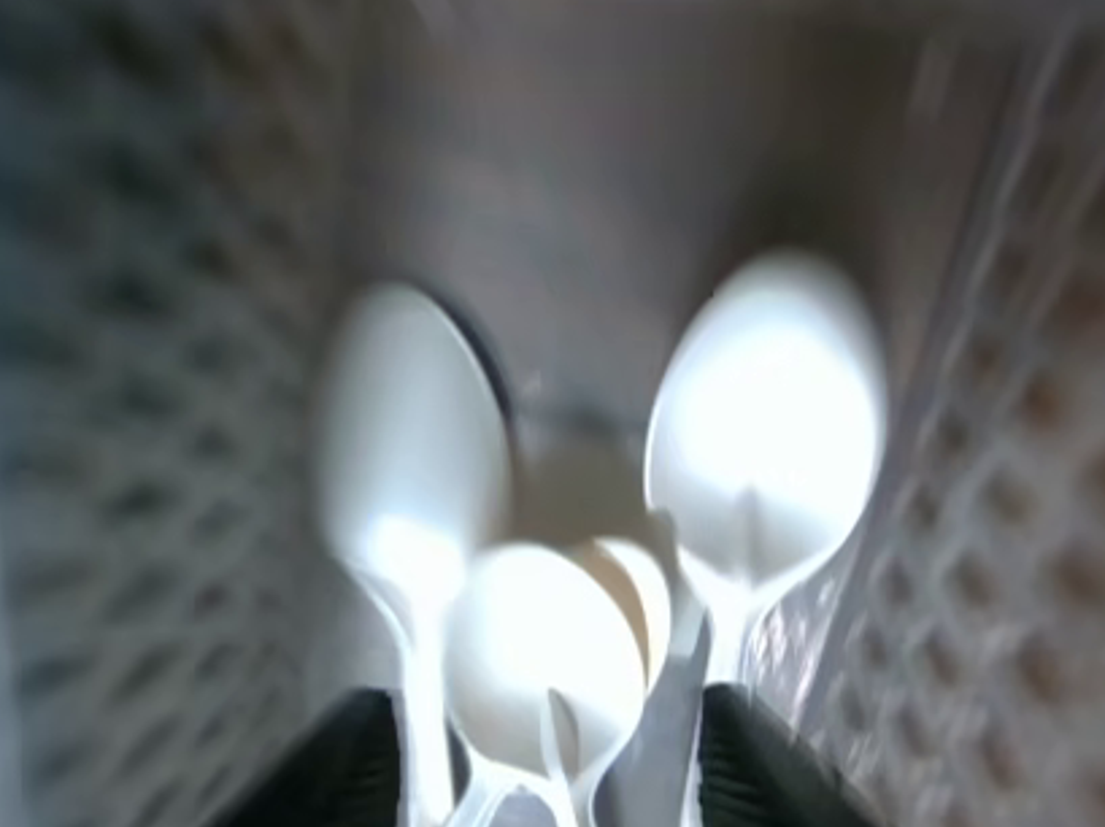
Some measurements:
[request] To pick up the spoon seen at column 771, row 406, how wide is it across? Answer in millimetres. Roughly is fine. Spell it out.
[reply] Thirty-nine millimetres
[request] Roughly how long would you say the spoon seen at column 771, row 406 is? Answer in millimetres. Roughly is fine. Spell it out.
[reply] Sixty-nine millimetres
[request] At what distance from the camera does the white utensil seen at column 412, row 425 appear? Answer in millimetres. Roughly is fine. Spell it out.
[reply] One hundred sixty-four millimetres
